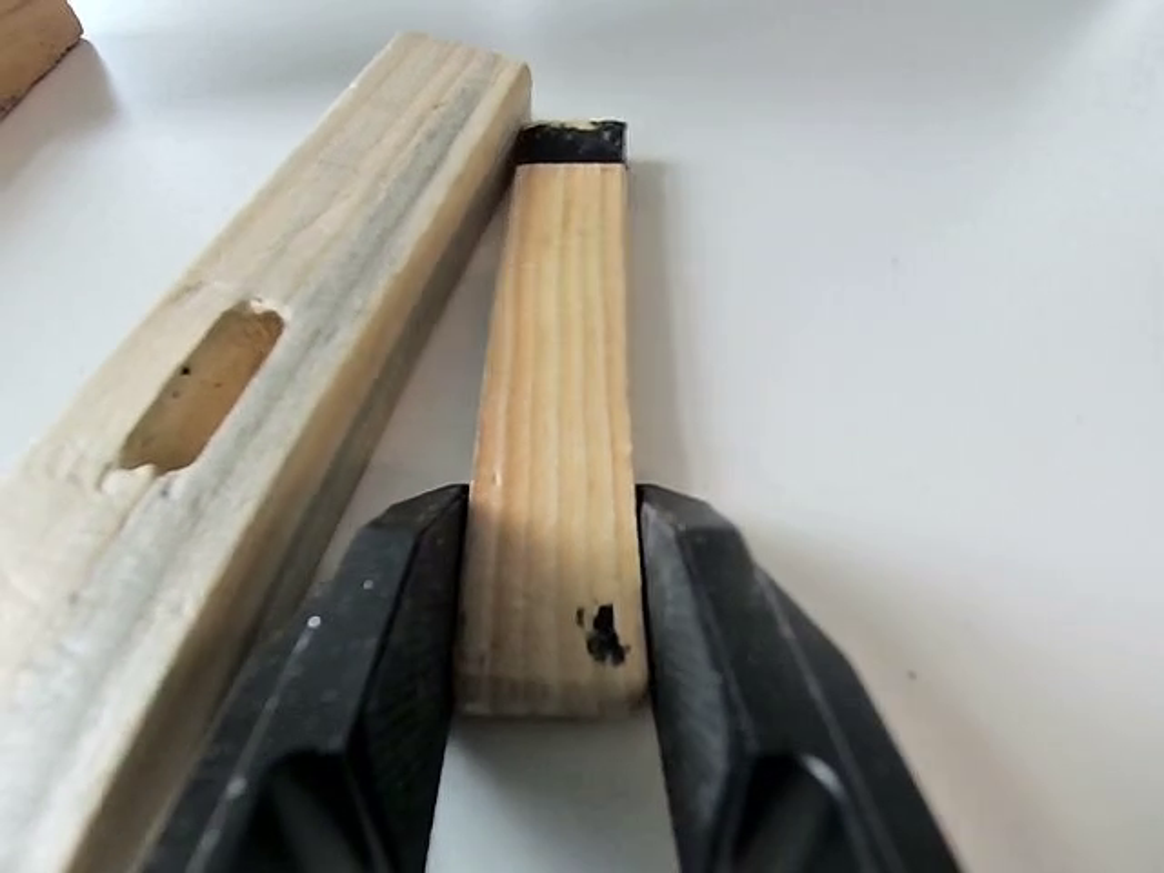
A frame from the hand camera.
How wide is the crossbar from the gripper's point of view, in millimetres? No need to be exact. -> 27 millimeters
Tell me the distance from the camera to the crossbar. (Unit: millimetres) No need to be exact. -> 105 millimeters
